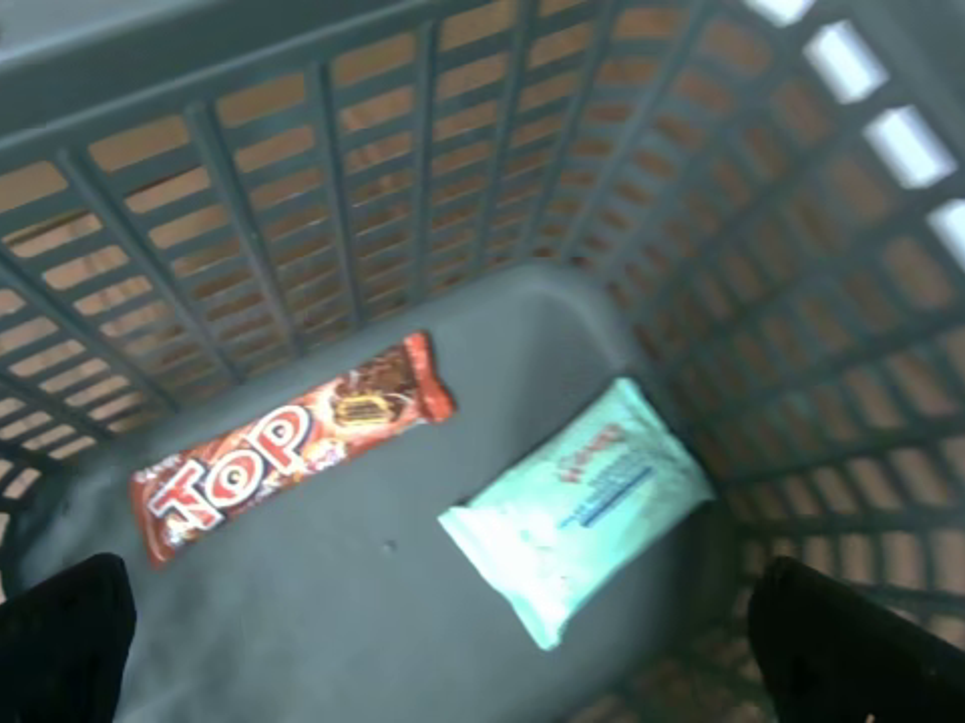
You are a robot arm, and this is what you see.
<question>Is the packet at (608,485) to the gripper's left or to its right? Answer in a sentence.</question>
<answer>To grasp the packet at (608,485), the jaws have to slide right.</answer>
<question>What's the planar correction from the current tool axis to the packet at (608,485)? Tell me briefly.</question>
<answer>Move the gripper 9.2 cm right and 14.1 cm down.</answer>
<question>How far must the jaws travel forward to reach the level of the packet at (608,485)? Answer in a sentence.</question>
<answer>The approach depth from the fingertips to the packet at (608,485) is about 21.5 cm.</answer>
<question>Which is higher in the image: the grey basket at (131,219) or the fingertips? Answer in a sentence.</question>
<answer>In the image, the grey basket at (131,219) appears higher than the fingertips.</answer>
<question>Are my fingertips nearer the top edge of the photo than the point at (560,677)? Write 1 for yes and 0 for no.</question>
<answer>1.</answer>
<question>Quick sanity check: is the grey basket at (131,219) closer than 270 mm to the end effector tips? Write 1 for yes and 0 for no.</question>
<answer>1</answer>
